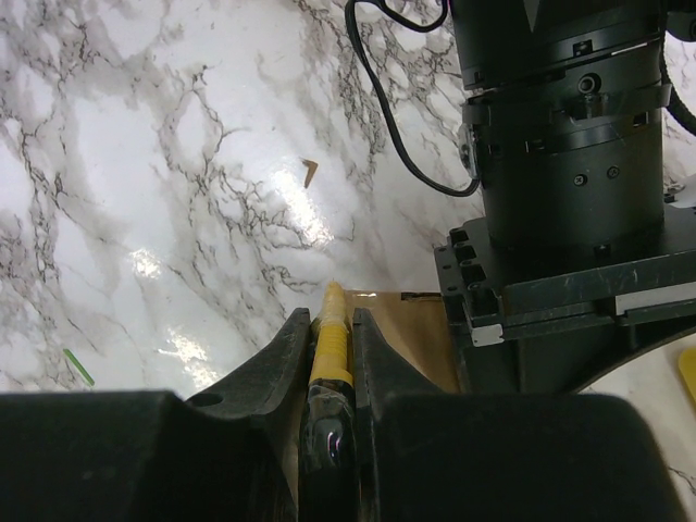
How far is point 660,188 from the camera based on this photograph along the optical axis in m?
0.133

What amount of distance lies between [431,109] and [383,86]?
0.120ft

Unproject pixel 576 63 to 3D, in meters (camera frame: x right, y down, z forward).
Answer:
(0.061, -0.054, 0.114)

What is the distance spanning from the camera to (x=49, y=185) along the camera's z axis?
0.273 m

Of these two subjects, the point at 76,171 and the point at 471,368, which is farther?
the point at 76,171

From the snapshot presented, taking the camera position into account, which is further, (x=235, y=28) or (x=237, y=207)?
(x=235, y=28)

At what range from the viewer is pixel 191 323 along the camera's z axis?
0.259 metres

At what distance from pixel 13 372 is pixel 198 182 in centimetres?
15.7

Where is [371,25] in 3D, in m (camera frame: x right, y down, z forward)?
(0.015, -0.170, 0.303)

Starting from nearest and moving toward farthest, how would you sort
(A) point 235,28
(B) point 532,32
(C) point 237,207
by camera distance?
(B) point 532,32, (C) point 237,207, (A) point 235,28

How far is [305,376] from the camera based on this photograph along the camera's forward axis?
0.105 metres

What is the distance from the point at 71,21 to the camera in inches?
11.71

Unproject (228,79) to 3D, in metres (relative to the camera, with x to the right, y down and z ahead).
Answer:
(-0.084, -0.126, 0.291)

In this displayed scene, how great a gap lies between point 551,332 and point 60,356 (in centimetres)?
26.7

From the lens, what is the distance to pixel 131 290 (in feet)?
0.858

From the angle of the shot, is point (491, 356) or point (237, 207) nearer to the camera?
point (491, 356)

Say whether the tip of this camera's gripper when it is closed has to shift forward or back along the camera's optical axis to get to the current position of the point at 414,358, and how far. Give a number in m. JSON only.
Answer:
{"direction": "forward", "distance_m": 0.051}

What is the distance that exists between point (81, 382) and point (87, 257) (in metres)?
0.076

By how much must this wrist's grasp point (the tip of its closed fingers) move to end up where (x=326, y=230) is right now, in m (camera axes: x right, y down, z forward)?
(-0.009, -0.041, 0.123)

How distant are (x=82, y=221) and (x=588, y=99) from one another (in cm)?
28.2

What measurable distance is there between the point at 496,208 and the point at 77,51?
308 mm

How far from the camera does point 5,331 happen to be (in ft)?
0.836

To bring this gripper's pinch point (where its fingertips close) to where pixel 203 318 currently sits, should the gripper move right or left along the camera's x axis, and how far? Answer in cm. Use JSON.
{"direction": "left", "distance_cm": 8.3}

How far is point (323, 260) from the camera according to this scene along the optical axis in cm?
26.9

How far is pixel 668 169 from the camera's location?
28.8 cm

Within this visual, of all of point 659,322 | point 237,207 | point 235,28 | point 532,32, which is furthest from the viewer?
point 235,28

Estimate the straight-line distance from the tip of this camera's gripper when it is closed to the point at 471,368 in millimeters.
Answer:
59
